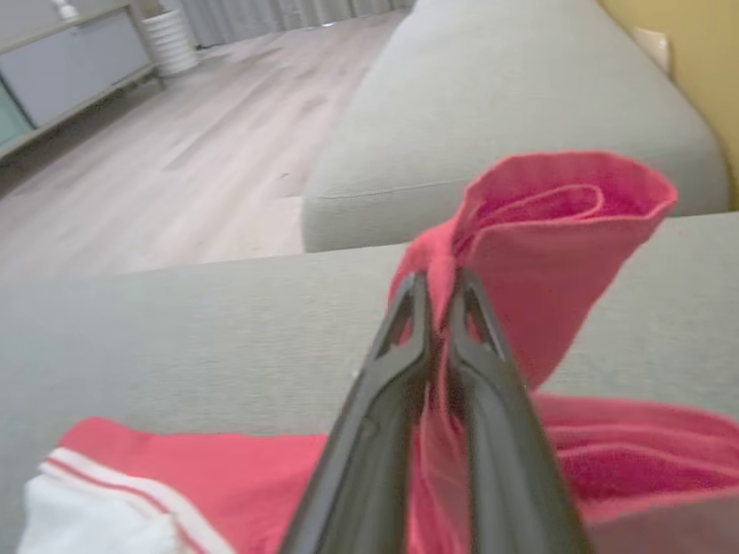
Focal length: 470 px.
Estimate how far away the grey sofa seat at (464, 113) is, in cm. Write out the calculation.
Physical span ≈ 51.1 cm
Endpoints: (337, 126), (679, 92)
Span in pixels = √((679 - 337)² + (126 - 92)²) = 344 px
Distance from the camera = focal length × physical span / span in pixels = 470 × 51.1 / 344 = 69.8 cm
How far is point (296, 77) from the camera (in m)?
2.47
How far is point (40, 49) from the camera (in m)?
2.06
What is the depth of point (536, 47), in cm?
85.0
